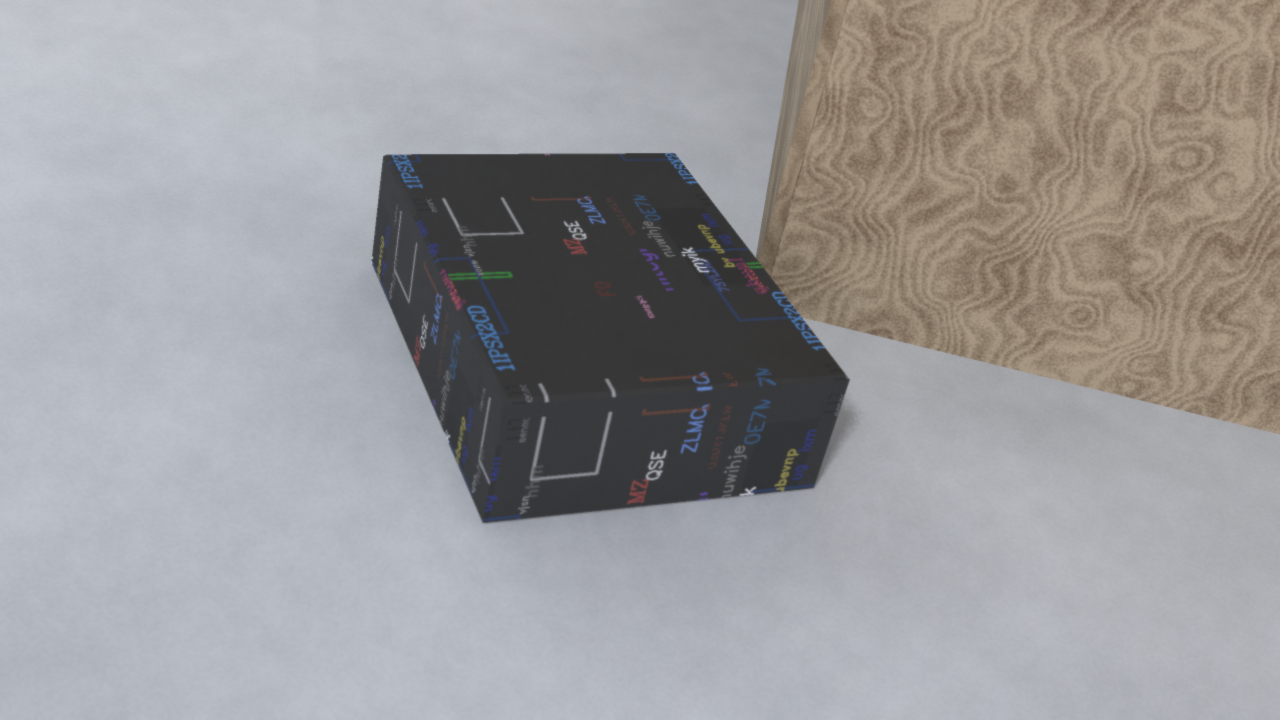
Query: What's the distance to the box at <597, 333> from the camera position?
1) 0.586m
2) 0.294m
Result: 2
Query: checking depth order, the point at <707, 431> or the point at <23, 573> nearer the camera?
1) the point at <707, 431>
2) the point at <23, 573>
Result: 2
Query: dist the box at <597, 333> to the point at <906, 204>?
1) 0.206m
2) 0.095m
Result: 2
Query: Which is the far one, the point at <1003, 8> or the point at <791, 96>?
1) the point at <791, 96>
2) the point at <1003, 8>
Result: 1
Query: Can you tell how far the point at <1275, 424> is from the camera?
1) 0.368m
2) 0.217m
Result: 1
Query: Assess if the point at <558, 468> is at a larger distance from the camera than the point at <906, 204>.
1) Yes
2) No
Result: 2
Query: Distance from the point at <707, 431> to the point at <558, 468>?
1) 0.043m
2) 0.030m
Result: 2
